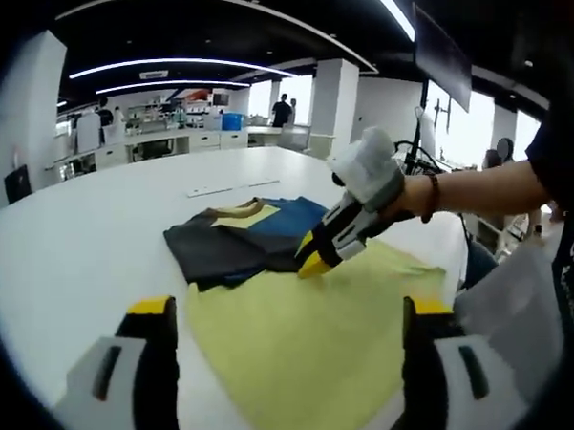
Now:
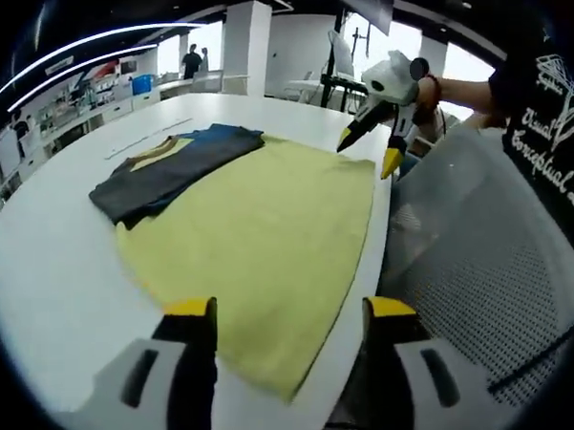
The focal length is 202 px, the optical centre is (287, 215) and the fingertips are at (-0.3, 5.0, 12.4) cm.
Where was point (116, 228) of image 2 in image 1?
[189, 288]
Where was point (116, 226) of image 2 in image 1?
[189, 286]
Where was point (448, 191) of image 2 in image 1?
[505, 307]
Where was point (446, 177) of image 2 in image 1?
[506, 292]
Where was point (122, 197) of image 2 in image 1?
[199, 254]
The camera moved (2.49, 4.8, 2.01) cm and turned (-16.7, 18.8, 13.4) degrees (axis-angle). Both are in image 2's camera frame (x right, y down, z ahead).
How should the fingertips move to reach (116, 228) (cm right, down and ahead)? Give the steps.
Match in image 1: (189, 288)
Lens distortion: too large to triangulate
Depth ≈ 17.6 cm
Right of the camera ≈ -20.4 cm
Down from the camera ≈ 1.6 cm
Offset = (right, down, depth) − fingertips = (-20.4, 1.6, 17.6) − (-0.3, 5.0, 12.4) = (-20.1, -3.4, 5.2) cm
Would the fingertips close on that exact spot? no
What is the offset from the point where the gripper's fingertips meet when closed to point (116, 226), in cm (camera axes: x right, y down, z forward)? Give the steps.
Match in image 1: (189, 286)
Lens distortion: too large to triangulate
Depth ≈ 17.7 cm
Right of the camera ≈ -20.5 cm
Down from the camera ≈ 1.4 cm
Offset = (right, down, depth) − fingertips = (-20.5, 1.4, 17.7) − (-0.3, 5.0, 12.4) = (-20.2, -3.6, 5.3) cm
Would the fingertips close on that exact spot? no
